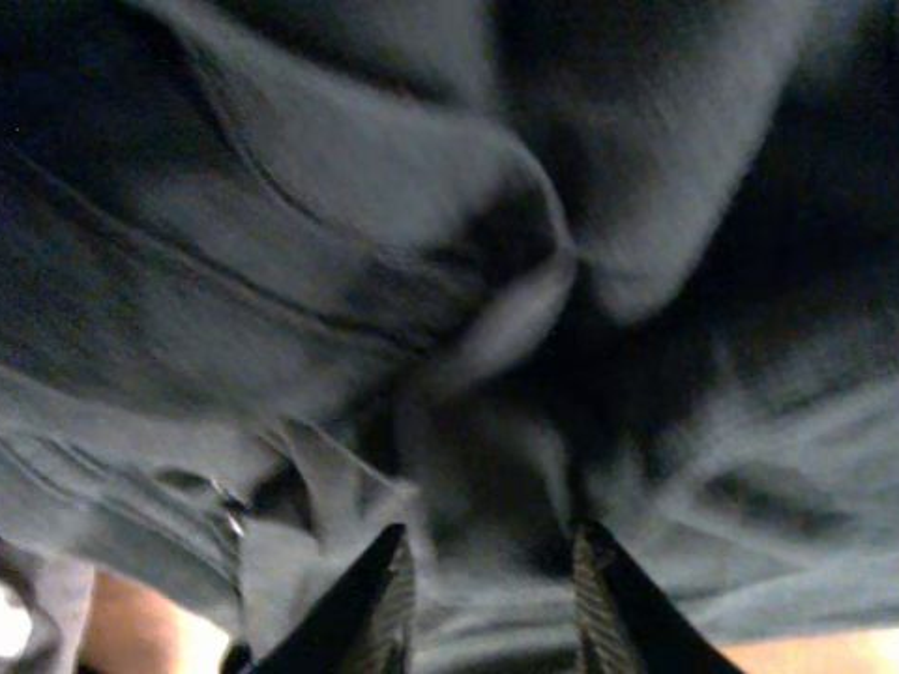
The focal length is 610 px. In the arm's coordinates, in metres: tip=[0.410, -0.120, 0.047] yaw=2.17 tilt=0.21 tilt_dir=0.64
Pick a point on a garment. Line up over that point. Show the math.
Garment: pixel (484, 272)
Going straight down, the gripper lands at: (495, 409)
Error right in the image ≈ -0.002 m
Error up in the image ≈ 0.028 m
Image right, in the arm's axes = (cos(yaw), sin(yaw)) = (cos(2.17), sin(2.17)) = (-0.564, 0.826)
Image up, in the arm's axes = (-sin(yaw), cos(yaw)) = (-0.826, -0.564)
Move = error right × image right + error up × image up = -0.002 × (-0.564, 0.826) + 0.028 × (-0.826, -0.564) = (-0.022, -0.017) m
Target = tip + move = (0.410, -0.120) + (-0.022, -0.017) = (0.388, -0.137) m
Distance to move = √((-0.022)² + (-0.017)²) = 0.028 m
Lined up before the move (within 0.02 m)? 0.028 ≥ 0.02, so no
